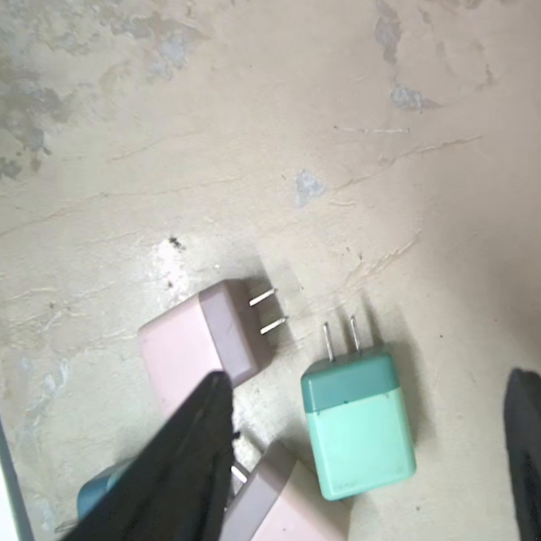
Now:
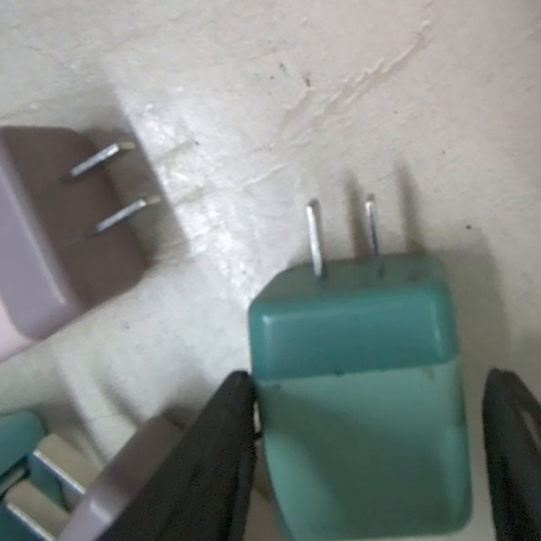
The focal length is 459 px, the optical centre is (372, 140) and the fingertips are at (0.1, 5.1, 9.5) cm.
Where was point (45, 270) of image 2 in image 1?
[244, 352]
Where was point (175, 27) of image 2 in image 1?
[294, 227]
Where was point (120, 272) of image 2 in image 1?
[265, 356]
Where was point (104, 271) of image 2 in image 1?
[262, 355]
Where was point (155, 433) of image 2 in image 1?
[276, 449]
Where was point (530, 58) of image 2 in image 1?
[469, 249]
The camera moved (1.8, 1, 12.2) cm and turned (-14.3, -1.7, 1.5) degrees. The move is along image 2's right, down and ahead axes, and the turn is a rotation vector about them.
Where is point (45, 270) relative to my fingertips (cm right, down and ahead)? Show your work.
In image 1: (244, 352)
Lens distortion: small
Without the rotation = (244, 352) rotated by (14.3, 1.7, -1.5) degrees = (272, 227)
Shift in x = 272 - 45 = 227 px
Pixels from centre = 272 - 372 = -100 px
Depth = (focal length × move right - pixels from centre × move ahead) / shift = (459 × 1.8 - (-100) × 12.2) / 227 = (826.2 - (-1220)) / 227 = 2046.2 / 227 = 9.0 cm
Right of the camera ≈ -6.4 cm
Down from the camera ≈ 2.4 cm
From the fingertips = (right, down, depth) - fingertips = (-6.4, 2.4, 9.0) - (0.1, 5.1, 9.5) = (-6.5, -2.7, -0.5) cm
Would the fingertips close on that exact spot? no
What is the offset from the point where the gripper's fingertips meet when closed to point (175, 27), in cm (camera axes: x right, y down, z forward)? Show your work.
In image 1: (294, 227)
Lens distortion: small
Without the rotation = (294, 227) rotated by (14.3, 1.7, -1.5) degrees = (310, 113)
Shift in x = 310 - 175 = 135 px
Pixels from centre = 310 - 372 = -62 px
Depth = (focal length × move right - pixels from centre × move ahead) / shift = (459 × 1.8 - (-62) × 12.2) / 135 = (826.2 - (-756.4)) / 135 = 1582.6 / 135 = 11.7 cm
Right of the camera ≈ -5.0 cm
Down from the camera ≈ -2.7 cm
From the fingertips = (right, down, depth) - fingertips = (-5.0, -2.7, 11.7) - (0.1, 5.1, 9.5) = (-5.1, -7.8, 2.2) cm
Would the fingertips close on that exact spot? no
